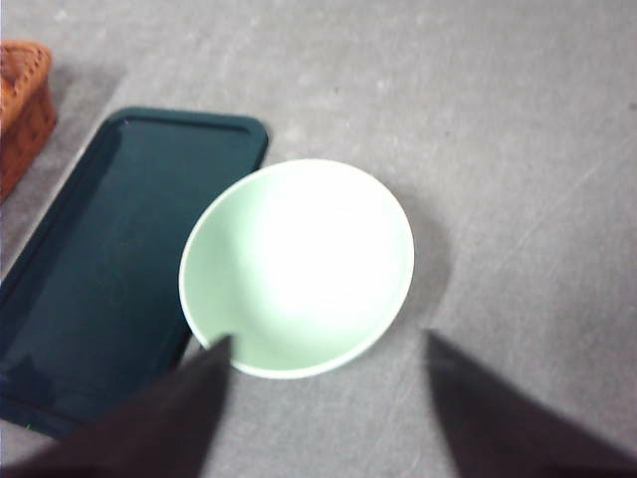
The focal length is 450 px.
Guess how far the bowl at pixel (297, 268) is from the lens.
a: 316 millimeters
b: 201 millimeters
a
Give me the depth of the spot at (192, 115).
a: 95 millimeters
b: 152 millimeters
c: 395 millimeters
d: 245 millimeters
c
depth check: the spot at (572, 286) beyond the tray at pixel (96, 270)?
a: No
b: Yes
a
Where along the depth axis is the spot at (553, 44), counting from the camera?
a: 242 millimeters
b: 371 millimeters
b
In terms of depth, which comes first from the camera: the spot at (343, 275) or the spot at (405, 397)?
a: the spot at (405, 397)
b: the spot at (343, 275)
a
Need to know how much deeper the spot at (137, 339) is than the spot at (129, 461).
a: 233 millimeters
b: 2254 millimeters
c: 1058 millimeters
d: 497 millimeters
a
